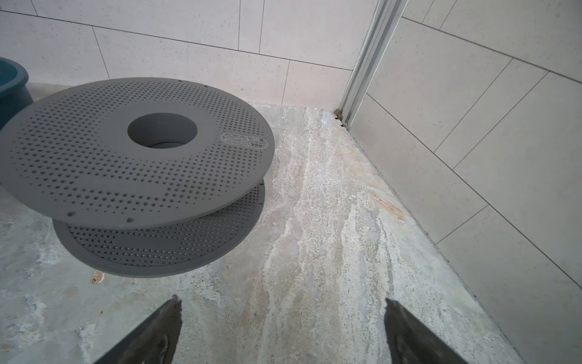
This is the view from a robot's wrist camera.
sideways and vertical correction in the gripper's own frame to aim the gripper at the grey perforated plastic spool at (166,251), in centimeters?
left: 9.7, then down: 3.2
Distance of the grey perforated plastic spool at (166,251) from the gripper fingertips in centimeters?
12.8
